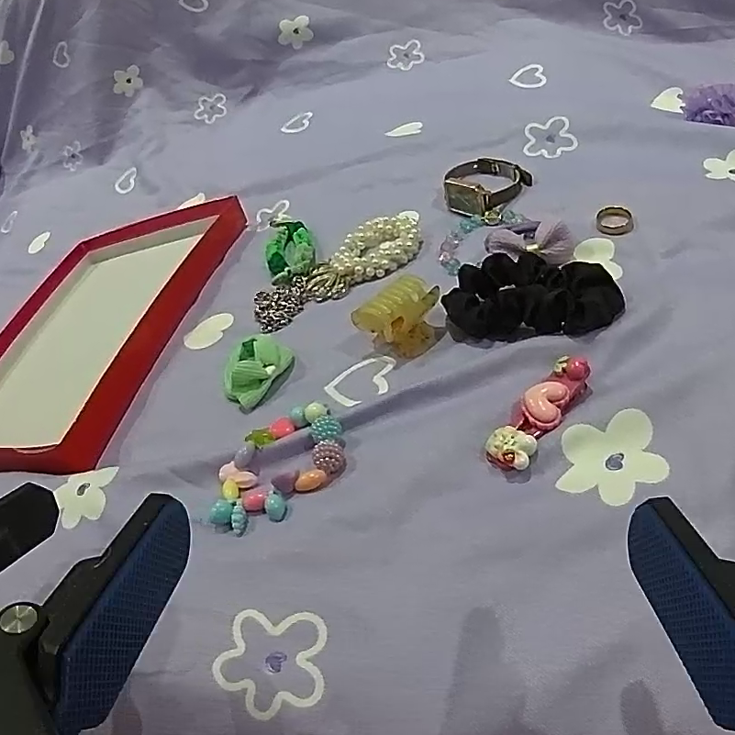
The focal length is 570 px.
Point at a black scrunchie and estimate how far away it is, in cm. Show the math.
Position in the image: (507, 296)
Endpoints: (443, 296), (623, 296)
Size in pixels = 623 - 443 = 180 px
Real size ≈ 9.2 cm
Depth = focal length · real size / size in pixels = 570 · 9.2 / 180 = 29.1 cm
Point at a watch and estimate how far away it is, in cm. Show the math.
Position in the image: (466, 197)
Endpoints: (444, 179), (516, 194)
Size in pixels = √((516 - 444)² + (194 - 179)²) = 74 px
Real size ≈ 5.1 cm
Depth = focal length · real size / size in pixels = 570 · 5.1 / 74 = 39.3 cm
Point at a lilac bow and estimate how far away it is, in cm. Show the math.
Position in the image: (548, 239)
Endpoints: (485, 242), (574, 242)
Size in pixels = 574 - 485 = 89 px
Real size ≈ 5.2 cm
Depth = focal length · real size / size in pixels = 570 · 5.2 / 89 = 33.3 cm
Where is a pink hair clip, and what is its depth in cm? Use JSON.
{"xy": [538, 413], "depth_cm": 22.1}
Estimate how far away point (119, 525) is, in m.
0.227
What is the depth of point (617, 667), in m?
0.143
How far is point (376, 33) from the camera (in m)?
0.592
